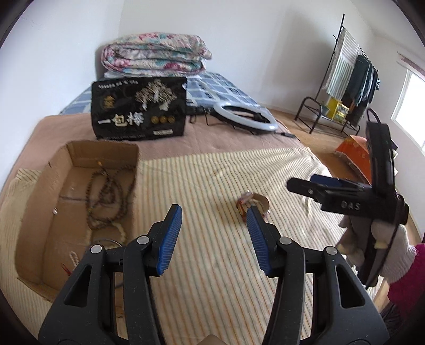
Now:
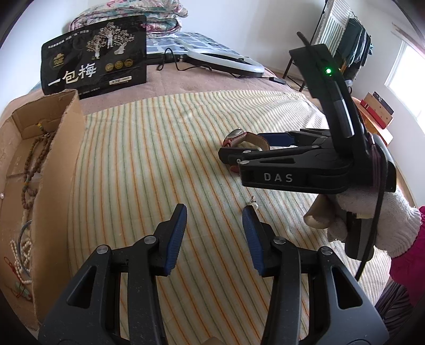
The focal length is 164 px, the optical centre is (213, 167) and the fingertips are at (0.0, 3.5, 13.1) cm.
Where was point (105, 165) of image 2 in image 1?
[163, 207]
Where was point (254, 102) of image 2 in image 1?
[267, 162]
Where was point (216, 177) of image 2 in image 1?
[239, 223]
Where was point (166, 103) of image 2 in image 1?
[203, 161]
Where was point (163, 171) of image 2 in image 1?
[206, 217]
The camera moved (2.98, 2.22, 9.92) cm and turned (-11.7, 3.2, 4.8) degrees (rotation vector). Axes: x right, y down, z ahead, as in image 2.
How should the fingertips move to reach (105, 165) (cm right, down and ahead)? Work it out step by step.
Match in image 1: (163, 207)
Lens distortion: too large to triangulate
Estimated depth ≈ 15.4 cm
Right of the camera ≈ -12.0 cm
Down from the camera ≈ -0.2 cm
From the fingertips = (right, down, depth) - fingertips = (-12.0, -0.2, 15.4) - (0.0, 3.5, 13.1) = (-12.0, -3.7, 2.3) cm
Between the fingers? no
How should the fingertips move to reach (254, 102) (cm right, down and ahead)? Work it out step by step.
Match in image 1: (267, 162)
Lens distortion: too large to triangulate
Estimated depth ≈ 30.4 cm
Right of the camera ≈ 8.3 cm
Down from the camera ≈ -12.9 cm
From the fingertips = (right, down, depth) - fingertips = (8.3, -12.9, 30.4) - (0.0, 3.5, 13.1) = (8.3, -16.4, 17.3) cm
Between the fingers? no
